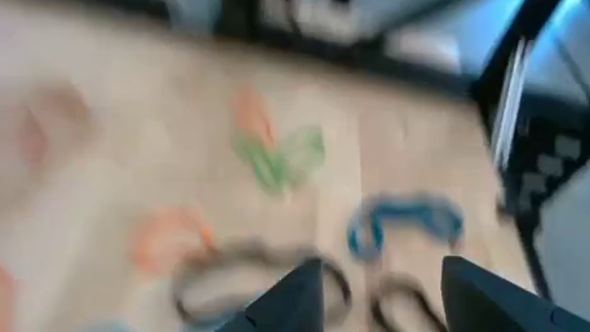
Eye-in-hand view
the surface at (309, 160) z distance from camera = 463 millimeters
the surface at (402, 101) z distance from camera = 582 millimeters
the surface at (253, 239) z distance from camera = 380 millimeters
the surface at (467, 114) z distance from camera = 595 millimeters
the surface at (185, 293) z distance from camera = 332 millimeters
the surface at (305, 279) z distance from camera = 89 millimeters
